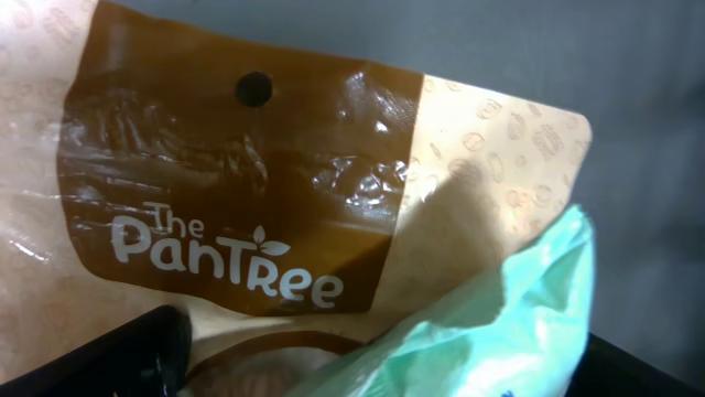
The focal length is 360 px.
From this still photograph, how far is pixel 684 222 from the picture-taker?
9.5 cm

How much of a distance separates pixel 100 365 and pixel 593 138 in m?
0.121

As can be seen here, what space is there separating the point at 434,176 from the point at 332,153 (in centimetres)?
2.6

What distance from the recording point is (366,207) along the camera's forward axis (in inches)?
3.37

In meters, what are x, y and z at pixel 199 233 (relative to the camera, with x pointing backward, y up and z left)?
(-0.085, -0.008, 0.037)

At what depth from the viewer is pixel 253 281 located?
0.285 feet

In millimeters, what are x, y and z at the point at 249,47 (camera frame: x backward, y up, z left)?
(-86, 37, 25)

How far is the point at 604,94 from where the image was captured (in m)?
0.089

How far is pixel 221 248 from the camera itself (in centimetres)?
8.6

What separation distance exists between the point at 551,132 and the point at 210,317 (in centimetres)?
9.8

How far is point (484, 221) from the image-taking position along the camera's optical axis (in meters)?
0.088

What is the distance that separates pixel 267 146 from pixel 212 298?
40 millimetres

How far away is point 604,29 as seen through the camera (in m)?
0.087

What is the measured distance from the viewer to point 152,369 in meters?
0.083
